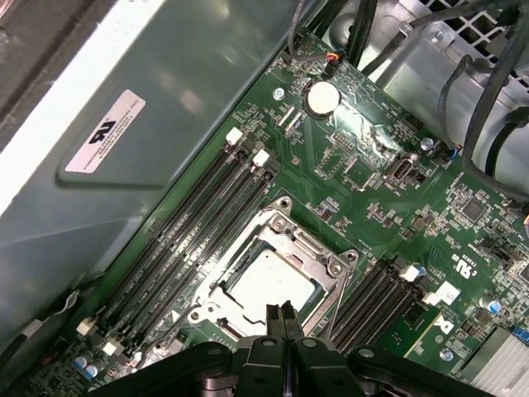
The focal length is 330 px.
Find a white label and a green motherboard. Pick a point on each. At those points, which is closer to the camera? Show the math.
White label: at (129, 103), depth ≈ 9.9 cm
Green motherboard: at (421, 247), depth ≈ 21.5 cm
Depths: 9.9 < 21.5
Answer: white label
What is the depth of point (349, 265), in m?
0.21
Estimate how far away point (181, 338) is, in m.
0.21
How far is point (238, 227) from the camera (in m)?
0.21
